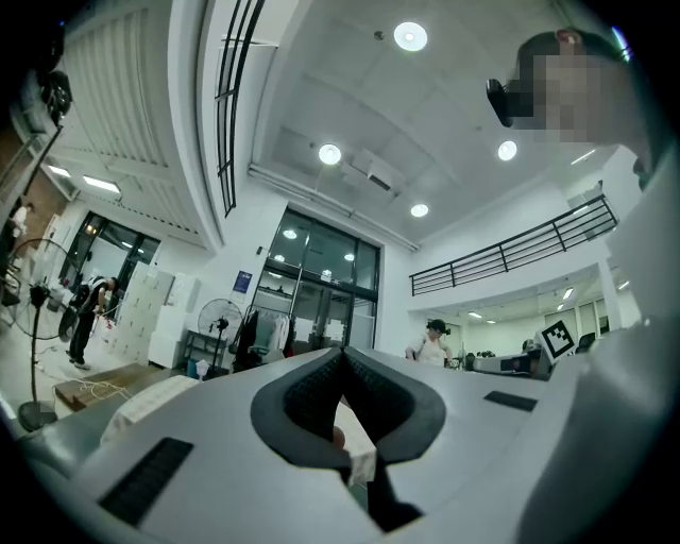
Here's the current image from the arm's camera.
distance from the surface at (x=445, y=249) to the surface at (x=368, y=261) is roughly 9.4 ft
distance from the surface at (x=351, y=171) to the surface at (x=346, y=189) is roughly 4.1 ft
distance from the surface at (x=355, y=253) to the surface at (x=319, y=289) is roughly 6.3 ft
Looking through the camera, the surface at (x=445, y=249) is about 16.8 ft away.
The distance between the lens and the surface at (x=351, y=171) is 13.3 ft.
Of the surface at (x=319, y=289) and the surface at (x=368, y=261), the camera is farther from the surface at (x=368, y=261).
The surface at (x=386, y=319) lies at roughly 16.0 ft from the camera.
